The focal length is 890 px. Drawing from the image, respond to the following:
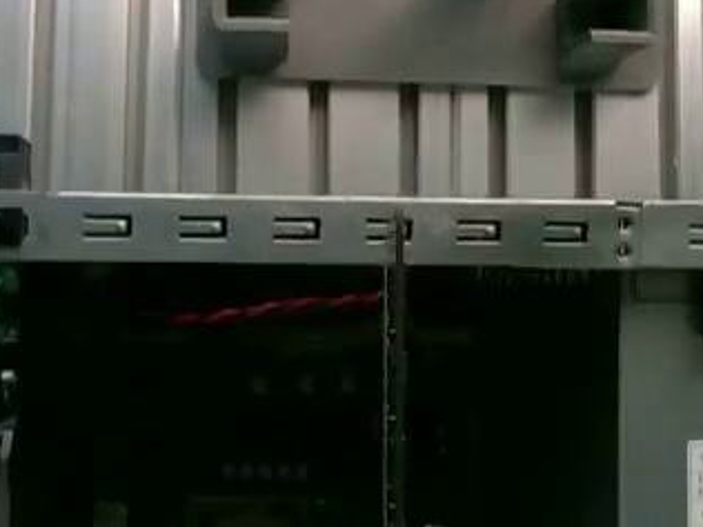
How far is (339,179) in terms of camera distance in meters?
0.382

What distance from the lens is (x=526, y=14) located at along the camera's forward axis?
38.7 centimetres

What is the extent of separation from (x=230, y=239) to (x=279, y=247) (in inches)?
0.46

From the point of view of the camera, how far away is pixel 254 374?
1.188ft

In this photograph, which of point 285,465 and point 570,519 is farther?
point 285,465

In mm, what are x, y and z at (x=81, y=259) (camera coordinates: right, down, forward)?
(-63, -1, 204)

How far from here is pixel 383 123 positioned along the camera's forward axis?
38.4 cm

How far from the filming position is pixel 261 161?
1.242 feet

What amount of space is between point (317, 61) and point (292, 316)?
4.35 inches

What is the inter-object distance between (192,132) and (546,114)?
0.511 feet

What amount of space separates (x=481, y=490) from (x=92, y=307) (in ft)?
0.584

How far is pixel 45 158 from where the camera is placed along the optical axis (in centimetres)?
36.9

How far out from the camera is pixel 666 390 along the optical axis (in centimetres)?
23.3

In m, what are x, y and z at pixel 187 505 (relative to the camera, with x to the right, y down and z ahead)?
(-0.066, 0.097, 0.356)

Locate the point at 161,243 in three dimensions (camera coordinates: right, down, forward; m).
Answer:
(-0.045, -0.005, 0.206)

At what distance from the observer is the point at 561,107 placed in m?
0.393

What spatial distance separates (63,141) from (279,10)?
107 millimetres

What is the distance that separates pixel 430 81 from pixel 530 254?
0.599 feet

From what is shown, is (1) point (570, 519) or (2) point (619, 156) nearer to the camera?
(1) point (570, 519)

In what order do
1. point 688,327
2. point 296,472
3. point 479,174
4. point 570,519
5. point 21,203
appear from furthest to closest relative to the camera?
point 479,174 > point 296,472 > point 570,519 > point 688,327 > point 21,203

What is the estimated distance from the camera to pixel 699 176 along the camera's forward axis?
398mm

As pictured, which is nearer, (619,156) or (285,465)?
(285,465)

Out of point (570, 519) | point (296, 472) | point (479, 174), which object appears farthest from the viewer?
point (479, 174)
